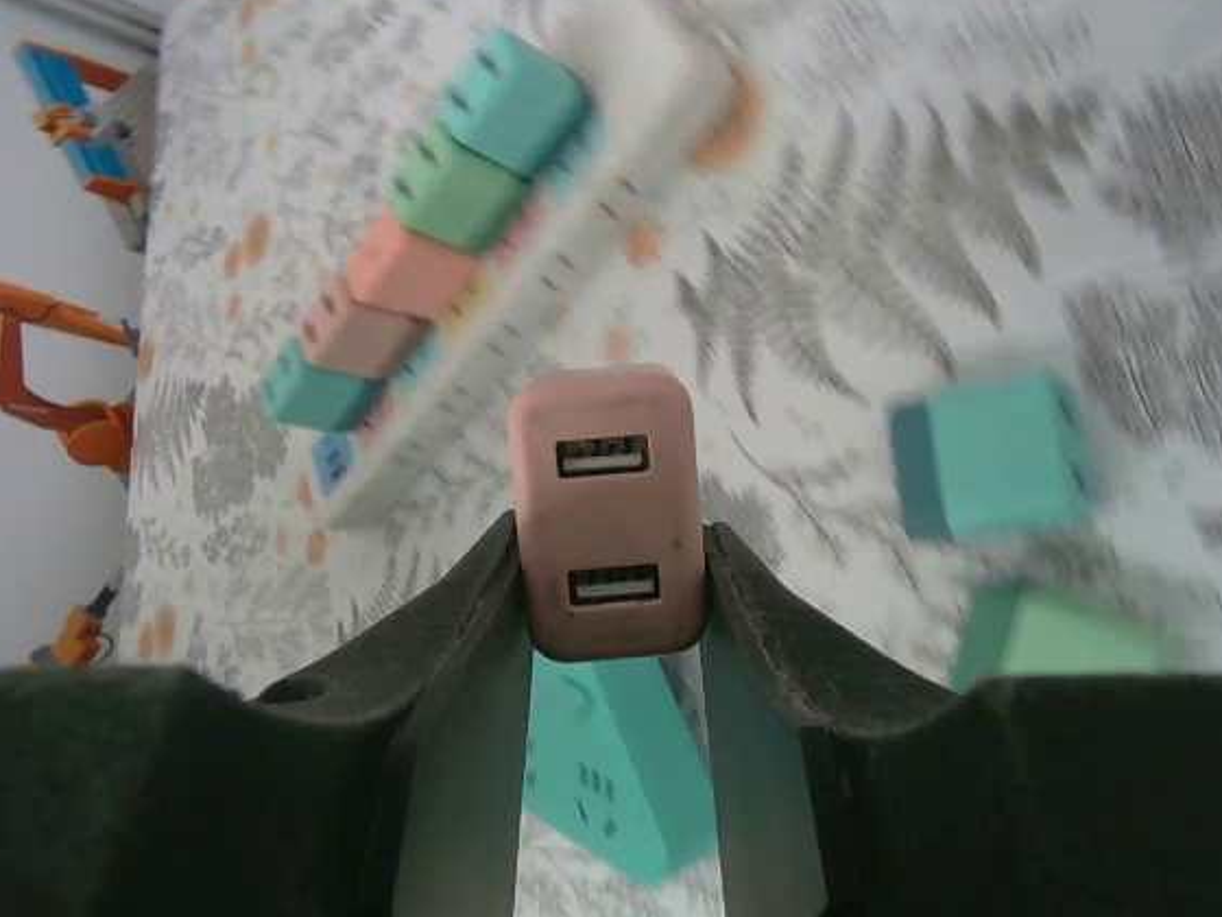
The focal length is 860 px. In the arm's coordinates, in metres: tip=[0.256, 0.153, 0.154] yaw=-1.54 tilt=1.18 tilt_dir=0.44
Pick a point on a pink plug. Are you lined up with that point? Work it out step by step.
Pink plug: pixel (605, 483)
Going straight down, the gripper lands at: (968, 545)
Gap right in the picture ≈ 0.024 m, after correcting for the viewing angle (in raw pixels, the point is left of the landing spot)
Gap up in the picture ≈ 0.006 m
Picture right, in the arm's axes = (cos(yaw), sin(yaw)) = (cos(-1.54), sin(-1.54)) = (0.031, -1.000)
Picture up, in the arm's axes = (-sin(yaw), cos(yaw)) = (1.000, 0.031)
Move = gap right × picture right + gap up × picture up = 0.024 × (0.031, -1.000) + 0.006 × (1.000, 0.031) = (0.007, -0.024) m
New position = tip + move = (0.256, 0.153) + (0.007, -0.024) = (0.263, 0.129) m
Distance to move = √(0.007² + (-0.024)²) = 0.025 m
Lined up (within 0.02 m)? 0.025 ≥ 0.02, so no
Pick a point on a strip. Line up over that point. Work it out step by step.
Strip: pixel (653, 86)
Going straight down, the gripper lands at: (968, 545)
Gap right in the picture ≈ -0.093 m
Gap up in the picture ≈ 0.168 m
Picture right, in the arm's axes = (cos(yaw), sin(yaw)) = (cos(-1.54), sin(-1.54)) = (0.031, -1.000)
Picture up, in the arm's axes = (-sin(yaw), cos(yaw)) = (1.000, 0.031)
Move = gap right × picture right + gap up × picture up = -0.093 × (0.031, -1.000) + 0.168 × (1.000, 0.031) = (0.165, 0.098) m
New position = tip + move = (0.256, 0.153) + (0.165, 0.098) = (0.421, 0.251) m
Distance to move = √(0.165² + 0.098²) = 0.192 m
Lined up before the move (within 0.02 m)? 0.192 ≥ 0.02, so no
